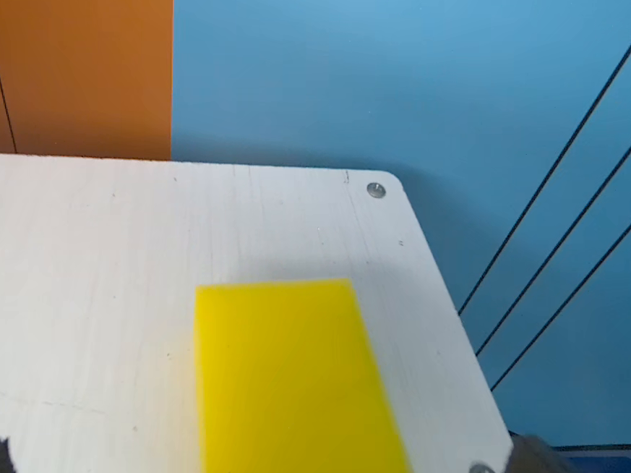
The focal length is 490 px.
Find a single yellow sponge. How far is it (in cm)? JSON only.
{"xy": [295, 411], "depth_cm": 17.1}
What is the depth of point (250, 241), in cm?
26.5
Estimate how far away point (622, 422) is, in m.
0.503
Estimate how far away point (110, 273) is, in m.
0.238
